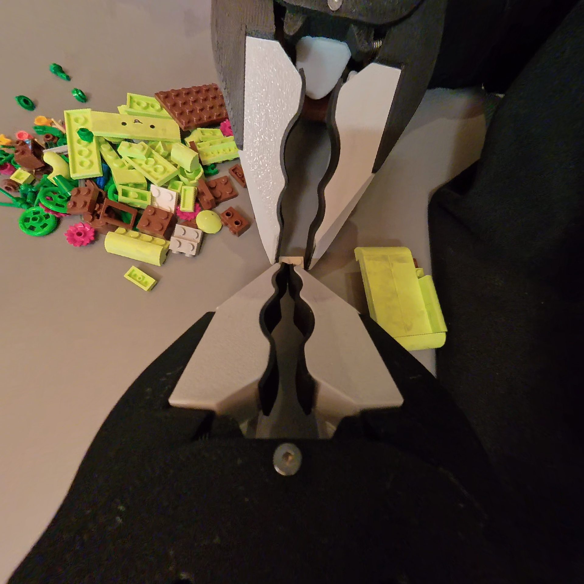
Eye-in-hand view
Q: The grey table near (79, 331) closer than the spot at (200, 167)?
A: yes
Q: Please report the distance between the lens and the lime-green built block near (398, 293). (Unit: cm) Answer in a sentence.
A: Relative to the camera, the lime-green built block near (398, 293) sits at a depth of 14 cm.
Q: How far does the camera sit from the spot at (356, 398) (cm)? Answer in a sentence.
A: Looking through the camera, the spot at (356, 398) is about 7 cm away.
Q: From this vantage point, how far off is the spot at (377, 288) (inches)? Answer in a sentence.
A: The spot at (377, 288) has a depth from the camera of 5 in.
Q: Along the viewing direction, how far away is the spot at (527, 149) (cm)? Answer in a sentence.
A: The range from the camera to the spot at (527, 149) is 13 cm.
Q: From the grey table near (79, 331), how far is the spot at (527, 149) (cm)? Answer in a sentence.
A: In the real scene, the grey table near (79, 331) and the spot at (527, 149) are separated by 27 cm, point to point.
